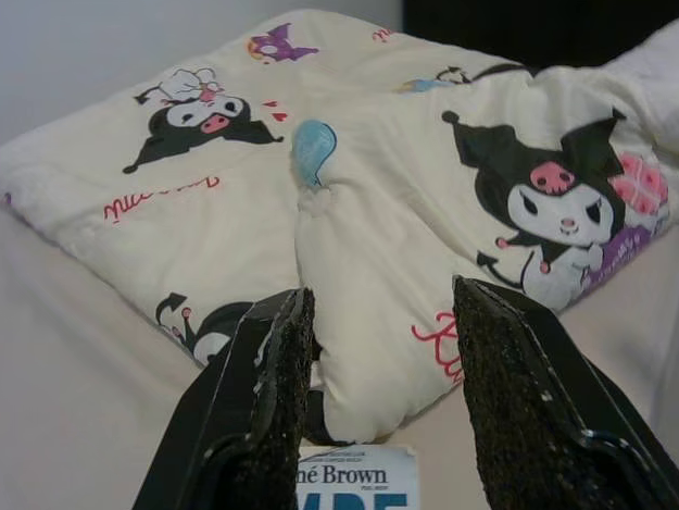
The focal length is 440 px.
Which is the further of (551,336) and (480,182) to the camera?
(480,182)

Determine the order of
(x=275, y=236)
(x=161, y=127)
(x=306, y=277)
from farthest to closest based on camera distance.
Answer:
(x=161, y=127) → (x=275, y=236) → (x=306, y=277)

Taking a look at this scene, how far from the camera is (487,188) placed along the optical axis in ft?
1.372

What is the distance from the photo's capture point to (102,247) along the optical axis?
508 millimetres

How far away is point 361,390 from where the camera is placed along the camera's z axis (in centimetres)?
33.7

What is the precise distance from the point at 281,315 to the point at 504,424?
4.4 cm

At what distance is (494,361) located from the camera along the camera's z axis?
0.262ft

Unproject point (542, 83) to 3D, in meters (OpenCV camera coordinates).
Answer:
(0.221, -0.187, 0.479)

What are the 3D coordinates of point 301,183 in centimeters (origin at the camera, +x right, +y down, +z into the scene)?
(-4.4, -8.2, 50.9)

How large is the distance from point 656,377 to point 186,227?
1.611ft

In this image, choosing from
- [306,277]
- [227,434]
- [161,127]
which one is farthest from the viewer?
[161,127]

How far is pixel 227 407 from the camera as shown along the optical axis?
64 mm

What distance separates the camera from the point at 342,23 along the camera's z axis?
85.3cm

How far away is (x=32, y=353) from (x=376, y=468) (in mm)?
373

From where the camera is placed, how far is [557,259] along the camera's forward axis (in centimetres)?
38.3

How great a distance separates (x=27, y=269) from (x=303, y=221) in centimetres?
36.1

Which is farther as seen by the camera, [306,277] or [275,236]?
[275,236]

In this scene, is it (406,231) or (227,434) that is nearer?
(227,434)

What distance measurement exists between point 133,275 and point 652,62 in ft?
2.164

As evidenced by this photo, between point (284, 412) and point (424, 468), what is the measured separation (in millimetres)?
321

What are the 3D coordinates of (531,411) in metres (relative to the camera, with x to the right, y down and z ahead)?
(0.029, 0.023, 0.065)

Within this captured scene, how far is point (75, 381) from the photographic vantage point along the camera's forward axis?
0.432m

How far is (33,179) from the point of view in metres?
0.581
